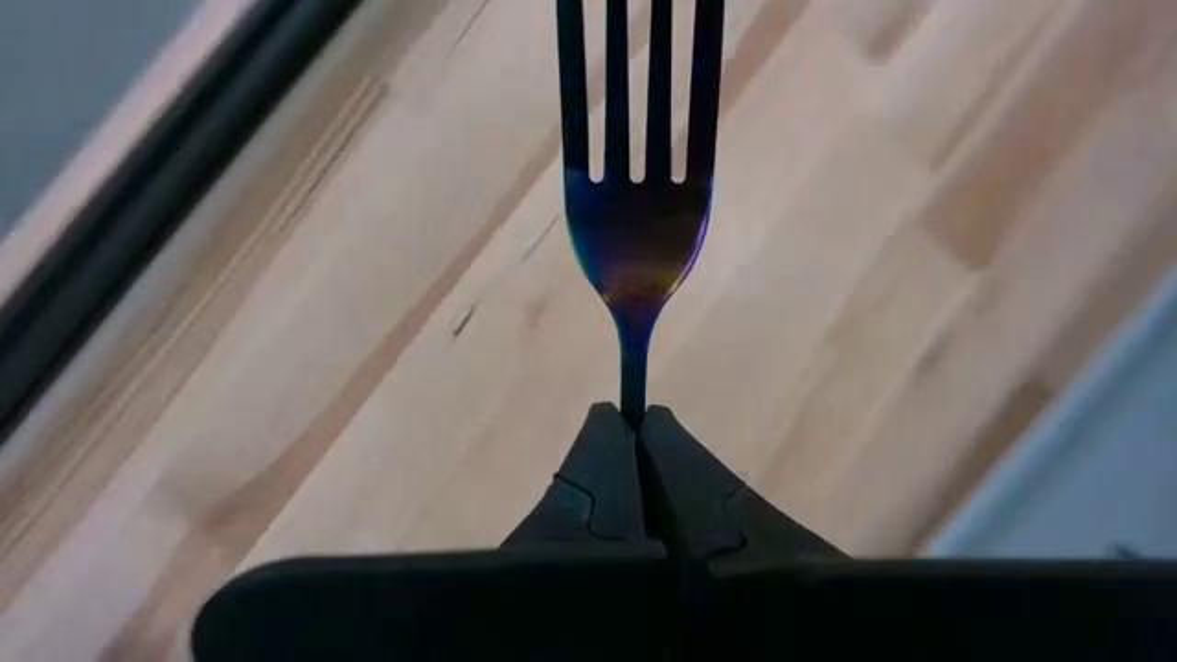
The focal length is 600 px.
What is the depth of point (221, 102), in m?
0.215
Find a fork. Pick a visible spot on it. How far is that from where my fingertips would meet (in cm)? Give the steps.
Where the fingertips would meet: pixel (648, 439), depth ≈ 11.0 cm
Fork: pixel (635, 219), depth ≈ 10.1 cm
Ahead = object depth - fingertip depth = 10.1 - 11.0 = -0.9 cm
Right of the fingertips ≈ -0.3 cm
Down from the fingertips ≈ -3.9 cm
Straight-line distance = √(ahead² + right² + down²) = √((-0.9)² + (-0.3)² + (-3.9)²) = 4.0 cm
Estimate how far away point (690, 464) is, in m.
0.081
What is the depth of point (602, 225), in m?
0.101
